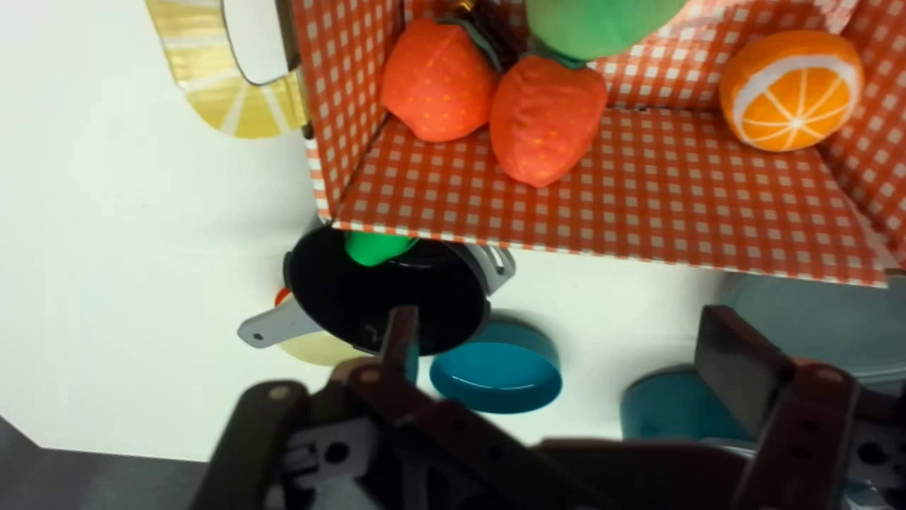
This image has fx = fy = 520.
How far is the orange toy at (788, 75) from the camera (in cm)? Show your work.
True size ≈ 5.4 cm
Edge pixels: (780, 32), (803, 148)
Apparent size = √((803 - 780)² + (148 - 32)²) = 118 px
Depth = focal length · true size / apparent size = 520 · 5.4 / 118 = 23.8 cm
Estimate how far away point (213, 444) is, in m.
0.687
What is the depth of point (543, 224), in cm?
24.2
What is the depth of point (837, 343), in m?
0.390
